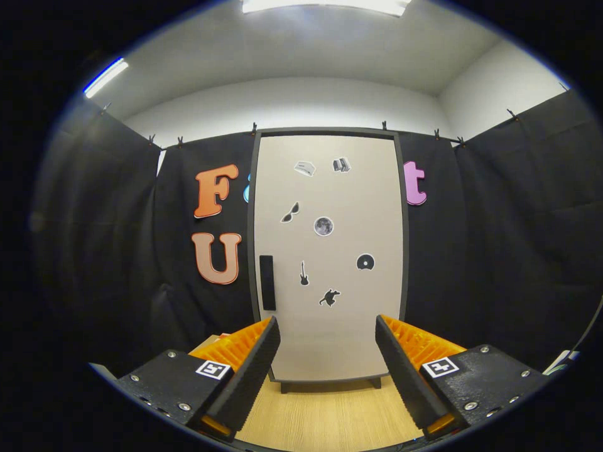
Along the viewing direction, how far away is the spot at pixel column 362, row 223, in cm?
~43.0 cm.
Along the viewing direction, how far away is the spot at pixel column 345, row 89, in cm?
~122.3 cm.
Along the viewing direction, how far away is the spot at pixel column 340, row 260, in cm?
~42.5 cm.
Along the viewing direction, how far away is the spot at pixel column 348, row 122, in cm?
~116.2 cm.
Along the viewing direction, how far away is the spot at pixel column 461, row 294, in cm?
~78.3 cm.
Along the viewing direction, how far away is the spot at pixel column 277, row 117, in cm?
~116.9 cm.
